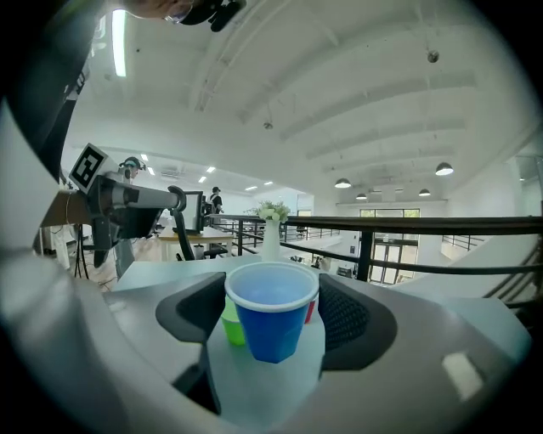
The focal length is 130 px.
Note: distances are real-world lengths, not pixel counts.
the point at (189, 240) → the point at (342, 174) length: 6.81 m
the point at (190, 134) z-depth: 2.42 m
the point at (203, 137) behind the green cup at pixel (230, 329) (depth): 2.45 m
